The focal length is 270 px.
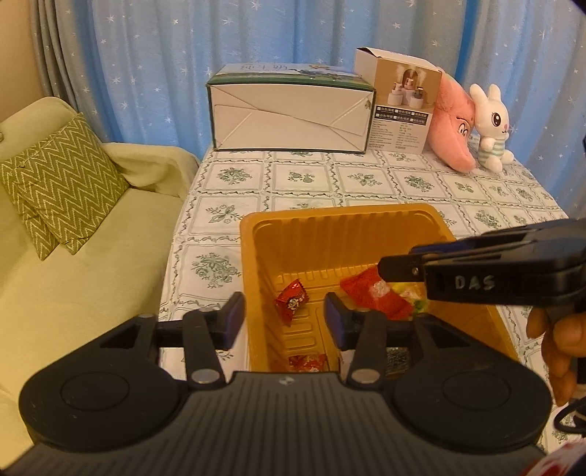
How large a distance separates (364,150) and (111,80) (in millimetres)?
912

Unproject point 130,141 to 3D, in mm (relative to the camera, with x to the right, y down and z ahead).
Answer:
(-615, -358, 904)

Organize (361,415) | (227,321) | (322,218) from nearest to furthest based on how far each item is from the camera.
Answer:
(361,415), (227,321), (322,218)

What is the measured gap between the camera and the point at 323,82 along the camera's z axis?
36.9cm

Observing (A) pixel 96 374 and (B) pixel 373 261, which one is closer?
(A) pixel 96 374

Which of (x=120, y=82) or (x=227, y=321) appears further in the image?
(x=120, y=82)

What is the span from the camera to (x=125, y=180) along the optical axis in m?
0.851

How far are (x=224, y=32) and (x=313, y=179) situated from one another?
548 mm

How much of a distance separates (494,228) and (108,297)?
2.700ft

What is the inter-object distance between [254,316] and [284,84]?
334 millimetres

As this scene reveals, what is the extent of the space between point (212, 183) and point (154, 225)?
48.9cm

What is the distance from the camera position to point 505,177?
44.8 centimetres

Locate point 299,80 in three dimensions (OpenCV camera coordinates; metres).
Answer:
(0.017, -0.230, 0.368)

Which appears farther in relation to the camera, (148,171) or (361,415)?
(148,171)

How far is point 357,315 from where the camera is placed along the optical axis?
9.7 cm

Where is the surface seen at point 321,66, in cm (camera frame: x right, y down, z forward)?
(6.6, -32.5, 46.2)

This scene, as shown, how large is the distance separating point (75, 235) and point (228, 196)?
2.148 feet

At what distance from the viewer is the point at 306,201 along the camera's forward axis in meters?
0.349

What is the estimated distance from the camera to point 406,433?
4.0 centimetres

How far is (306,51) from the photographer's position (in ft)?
2.061

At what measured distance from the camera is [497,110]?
0.381 meters

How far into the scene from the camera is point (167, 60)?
672 mm

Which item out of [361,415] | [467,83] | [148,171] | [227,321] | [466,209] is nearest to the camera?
[361,415]
